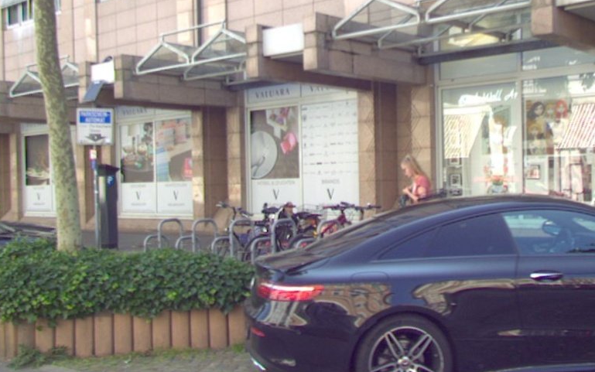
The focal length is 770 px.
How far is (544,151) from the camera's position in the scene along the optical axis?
14.1m

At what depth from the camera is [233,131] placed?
61.1ft

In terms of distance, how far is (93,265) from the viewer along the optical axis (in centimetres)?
830

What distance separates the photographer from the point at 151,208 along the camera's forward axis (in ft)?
70.0

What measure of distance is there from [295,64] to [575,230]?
8.03 metres

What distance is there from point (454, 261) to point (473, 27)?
7.72 meters

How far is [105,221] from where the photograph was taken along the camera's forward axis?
73.7 ft

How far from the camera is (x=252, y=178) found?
61.0 ft

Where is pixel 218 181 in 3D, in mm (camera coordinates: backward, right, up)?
(-19757, -1998, 109)

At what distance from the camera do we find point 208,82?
59.0 feet

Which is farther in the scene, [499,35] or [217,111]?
[217,111]

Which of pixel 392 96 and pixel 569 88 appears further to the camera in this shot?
pixel 392 96

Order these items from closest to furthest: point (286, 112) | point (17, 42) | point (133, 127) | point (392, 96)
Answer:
1. point (392, 96)
2. point (286, 112)
3. point (133, 127)
4. point (17, 42)

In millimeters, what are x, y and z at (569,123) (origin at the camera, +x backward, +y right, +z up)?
(-13760, 4910, 1095)

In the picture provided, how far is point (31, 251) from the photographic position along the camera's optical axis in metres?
9.59

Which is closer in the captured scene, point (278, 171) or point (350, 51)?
point (350, 51)

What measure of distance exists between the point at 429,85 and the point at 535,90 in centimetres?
198

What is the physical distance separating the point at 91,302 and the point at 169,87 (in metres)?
10.2

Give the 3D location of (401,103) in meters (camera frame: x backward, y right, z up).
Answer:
(-16.21, 2.21, 1.69)

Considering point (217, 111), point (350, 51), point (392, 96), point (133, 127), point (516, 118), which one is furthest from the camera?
point (133, 127)

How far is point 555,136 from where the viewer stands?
13956 millimetres

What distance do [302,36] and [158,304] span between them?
6613 mm

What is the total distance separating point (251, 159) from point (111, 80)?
3.81 m
